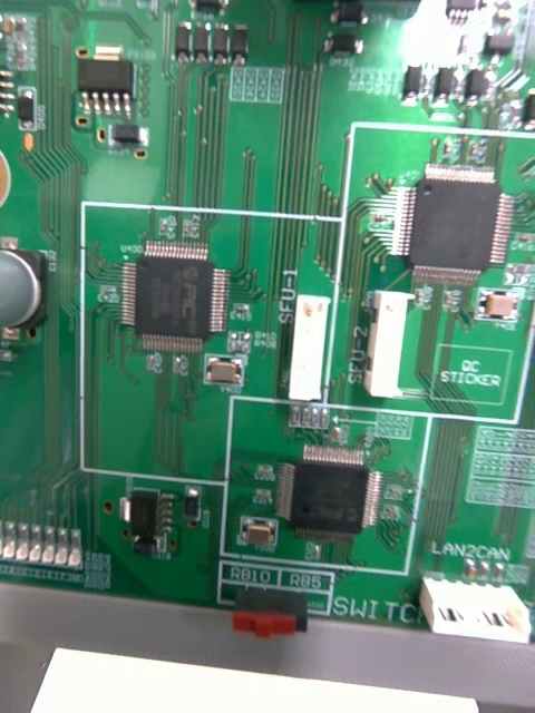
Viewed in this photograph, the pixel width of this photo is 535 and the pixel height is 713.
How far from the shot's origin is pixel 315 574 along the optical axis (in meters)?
0.06

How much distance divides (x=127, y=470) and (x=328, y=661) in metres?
0.04

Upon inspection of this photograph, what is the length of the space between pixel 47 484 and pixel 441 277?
0.199 feet

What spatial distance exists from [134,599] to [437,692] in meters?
0.05

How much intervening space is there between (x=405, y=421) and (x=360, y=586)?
0.083 ft

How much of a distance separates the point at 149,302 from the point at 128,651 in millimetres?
54

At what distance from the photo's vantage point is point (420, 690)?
0.213 feet

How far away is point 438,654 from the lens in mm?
64

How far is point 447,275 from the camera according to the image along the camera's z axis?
2.11 inches

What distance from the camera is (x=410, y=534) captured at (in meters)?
0.06

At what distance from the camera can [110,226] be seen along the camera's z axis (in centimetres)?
5.6

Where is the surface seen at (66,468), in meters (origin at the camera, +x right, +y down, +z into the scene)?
(-0.028, 0.016, 0.062)

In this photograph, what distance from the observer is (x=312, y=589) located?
63 millimetres

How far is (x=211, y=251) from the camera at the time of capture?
0.181 feet

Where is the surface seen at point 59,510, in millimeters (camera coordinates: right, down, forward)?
(-29, 22, 63)

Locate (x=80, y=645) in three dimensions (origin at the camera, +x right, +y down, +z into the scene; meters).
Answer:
(-0.028, 0.045, 0.068)

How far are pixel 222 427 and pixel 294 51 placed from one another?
0.154ft

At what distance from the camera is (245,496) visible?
6.1 centimetres
